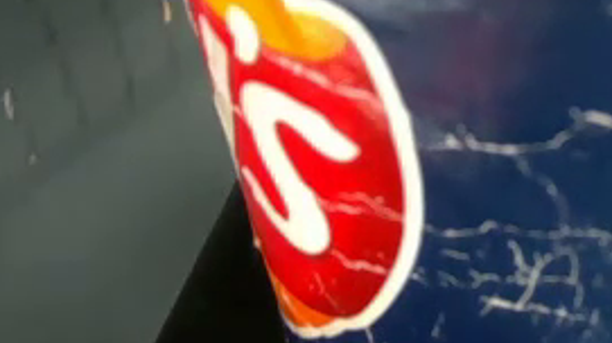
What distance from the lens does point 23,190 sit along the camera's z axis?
32.5 cm

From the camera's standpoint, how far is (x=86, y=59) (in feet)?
1.008

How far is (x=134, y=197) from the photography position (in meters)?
0.325

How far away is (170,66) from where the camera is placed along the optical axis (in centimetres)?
34.5

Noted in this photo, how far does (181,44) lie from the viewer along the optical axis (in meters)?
0.341

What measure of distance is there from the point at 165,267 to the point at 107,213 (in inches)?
1.43

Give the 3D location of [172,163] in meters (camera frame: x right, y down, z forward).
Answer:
(-0.057, -0.004, 0.335)

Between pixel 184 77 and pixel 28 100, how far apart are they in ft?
0.258

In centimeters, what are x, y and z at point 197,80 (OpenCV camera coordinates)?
(-5.0, -4.4, 35.9)

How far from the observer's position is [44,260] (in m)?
0.309

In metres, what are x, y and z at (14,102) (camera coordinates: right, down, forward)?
(-0.110, -0.027, 0.294)

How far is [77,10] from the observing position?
0.288m

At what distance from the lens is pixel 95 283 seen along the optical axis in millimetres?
305

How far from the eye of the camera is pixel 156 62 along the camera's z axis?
0.338 metres
